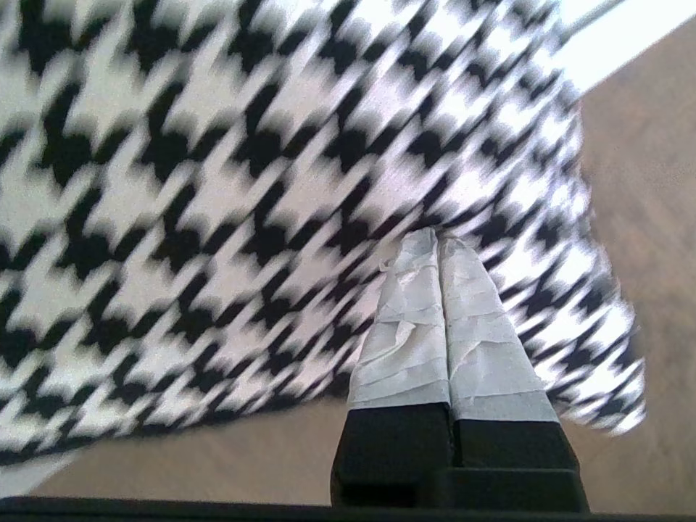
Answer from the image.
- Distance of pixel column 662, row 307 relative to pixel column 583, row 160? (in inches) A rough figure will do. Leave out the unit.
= 5
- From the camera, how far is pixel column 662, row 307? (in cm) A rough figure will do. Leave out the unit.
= 33
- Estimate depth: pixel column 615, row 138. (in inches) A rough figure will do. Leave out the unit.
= 13
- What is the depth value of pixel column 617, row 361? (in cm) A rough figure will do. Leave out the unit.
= 15
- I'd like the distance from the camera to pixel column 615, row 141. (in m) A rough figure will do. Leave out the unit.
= 0.34
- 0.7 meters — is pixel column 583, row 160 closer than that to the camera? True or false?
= True
